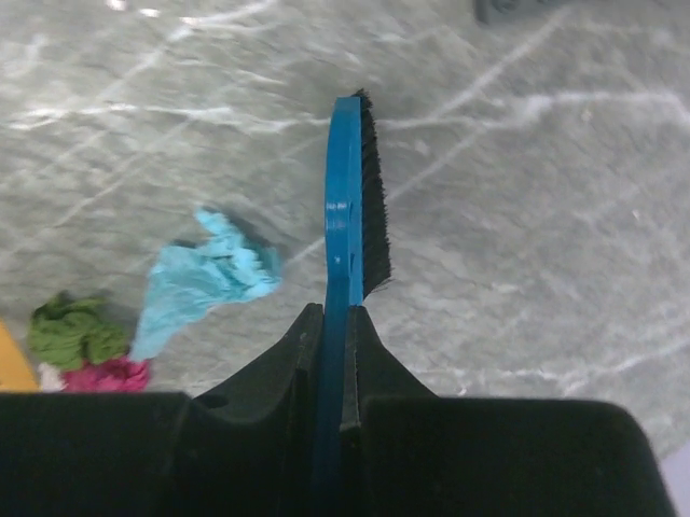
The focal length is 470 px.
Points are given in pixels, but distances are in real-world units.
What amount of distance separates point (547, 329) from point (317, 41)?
0.222 metres

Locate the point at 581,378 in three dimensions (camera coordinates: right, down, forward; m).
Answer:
(0.170, 0.086, 0.331)

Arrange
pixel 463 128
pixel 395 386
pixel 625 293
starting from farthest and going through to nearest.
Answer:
pixel 625 293 > pixel 463 128 > pixel 395 386

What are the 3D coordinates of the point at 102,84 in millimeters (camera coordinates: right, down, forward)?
(-91, -65, 176)

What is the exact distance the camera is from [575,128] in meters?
0.226

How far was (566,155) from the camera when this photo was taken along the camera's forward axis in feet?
0.764

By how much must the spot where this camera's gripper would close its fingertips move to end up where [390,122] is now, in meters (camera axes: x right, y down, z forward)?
(0.023, -0.078, 0.057)

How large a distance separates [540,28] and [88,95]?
186 millimetres

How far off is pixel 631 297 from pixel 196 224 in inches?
10.60

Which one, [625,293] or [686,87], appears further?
[625,293]

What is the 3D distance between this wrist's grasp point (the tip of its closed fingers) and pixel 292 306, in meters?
0.100

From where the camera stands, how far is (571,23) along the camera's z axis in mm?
199

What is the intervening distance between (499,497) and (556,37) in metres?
0.221

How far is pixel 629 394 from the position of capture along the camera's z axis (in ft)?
1.165

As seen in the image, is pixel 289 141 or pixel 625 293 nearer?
pixel 289 141

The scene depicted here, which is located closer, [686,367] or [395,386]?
[395,386]

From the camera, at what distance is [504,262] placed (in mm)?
260

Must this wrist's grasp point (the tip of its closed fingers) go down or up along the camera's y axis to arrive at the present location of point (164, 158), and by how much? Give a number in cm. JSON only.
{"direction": "up", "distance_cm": 5.9}

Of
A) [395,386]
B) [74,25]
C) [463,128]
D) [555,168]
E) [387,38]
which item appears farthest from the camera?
[555,168]

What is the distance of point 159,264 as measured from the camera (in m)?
0.212

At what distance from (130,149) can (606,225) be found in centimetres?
24.7

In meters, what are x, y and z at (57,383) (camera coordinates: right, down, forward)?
(-0.145, 0.063, 0.237)

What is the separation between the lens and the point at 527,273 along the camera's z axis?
0.881ft

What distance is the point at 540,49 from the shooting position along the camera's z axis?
202mm

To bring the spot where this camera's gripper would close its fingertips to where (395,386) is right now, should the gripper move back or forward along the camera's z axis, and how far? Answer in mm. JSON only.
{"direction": "back", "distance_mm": 66}

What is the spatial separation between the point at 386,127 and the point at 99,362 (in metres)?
0.170

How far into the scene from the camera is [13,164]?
18.4cm
